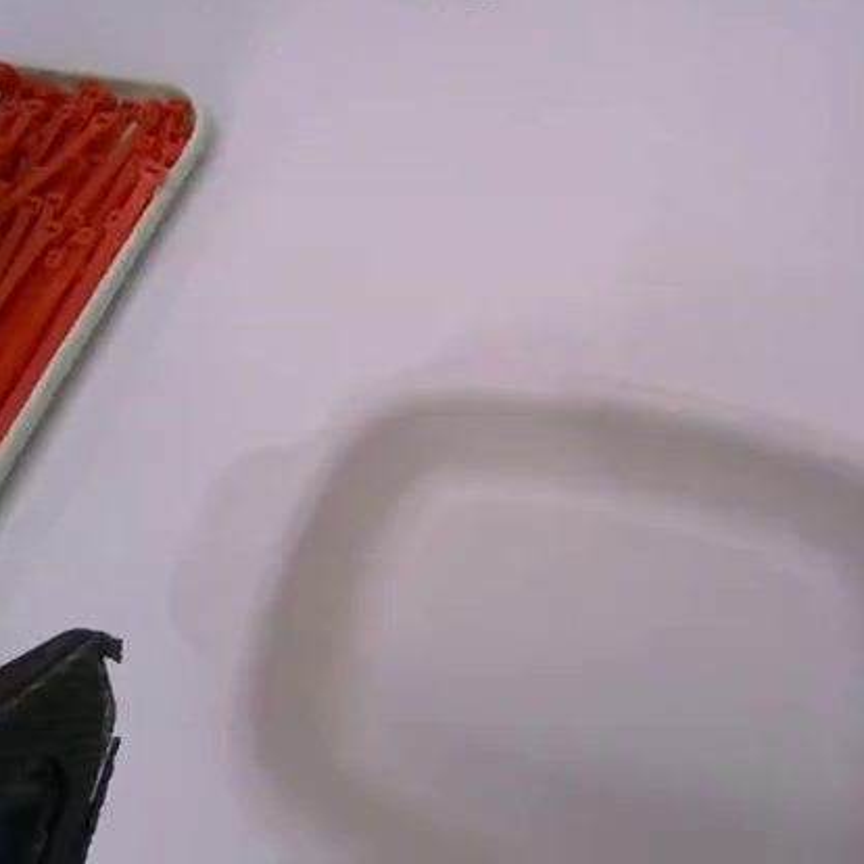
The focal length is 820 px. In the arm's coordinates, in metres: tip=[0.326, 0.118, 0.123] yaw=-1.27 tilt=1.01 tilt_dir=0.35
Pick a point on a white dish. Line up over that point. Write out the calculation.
White dish: at (604, 570)
Spot straight below the gripper: (556, 792)
Gap right in the picture ≈ 0.017 m
Gap up in the picture ≈ 0.063 m
Picture right, in the arm's axes = (cos(yaw), sin(yaw)) = (cos(-1.27), sin(-1.27)) = (0.296, -0.955)
Picture up, in the arm's axes = (-sin(yaw), cos(yaw)) = (0.955, 0.296)
Move = gap right × picture right + gap up × picture up = 0.017 × (0.296, -0.955) + 0.063 × (0.955, 0.296) = (0.065, 0.002) m
New position = tip + move = (0.326, 0.118) + (0.065, 0.002) = (0.391, 0.120) m
Length of the move = √(0.065² + 0.002²) = 0.065 m
Already lined up (within 0.02 m)? 0.065 ≥ 0.02, so no
